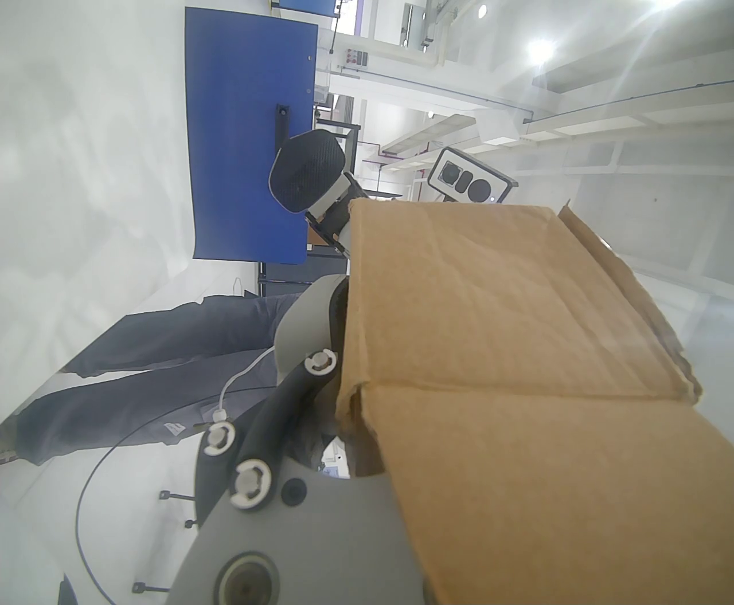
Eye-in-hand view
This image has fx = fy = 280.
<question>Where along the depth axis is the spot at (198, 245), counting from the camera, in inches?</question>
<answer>I'd estimate 19.8 in.</answer>
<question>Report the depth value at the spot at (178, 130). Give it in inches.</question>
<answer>13.7 in.</answer>
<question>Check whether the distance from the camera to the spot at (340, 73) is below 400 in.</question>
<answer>Yes.</answer>
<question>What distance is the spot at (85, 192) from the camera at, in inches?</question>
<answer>Around 7.9 in.</answer>
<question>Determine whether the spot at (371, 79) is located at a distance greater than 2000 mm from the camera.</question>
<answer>Yes.</answer>
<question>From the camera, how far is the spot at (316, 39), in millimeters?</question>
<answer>Its depth is about 428 mm.</answer>
